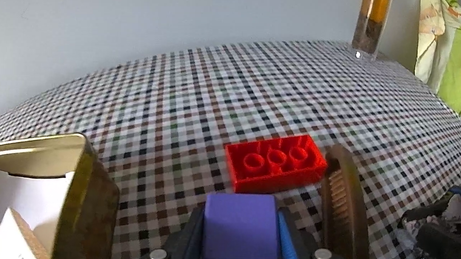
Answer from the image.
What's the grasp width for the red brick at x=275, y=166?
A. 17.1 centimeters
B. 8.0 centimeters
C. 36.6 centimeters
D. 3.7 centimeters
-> D
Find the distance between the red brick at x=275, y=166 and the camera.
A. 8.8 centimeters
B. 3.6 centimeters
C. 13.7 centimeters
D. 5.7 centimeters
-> C
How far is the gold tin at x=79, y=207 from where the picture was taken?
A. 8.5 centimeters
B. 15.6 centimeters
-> A
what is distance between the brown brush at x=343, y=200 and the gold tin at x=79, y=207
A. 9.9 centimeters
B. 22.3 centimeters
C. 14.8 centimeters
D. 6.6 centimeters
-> C
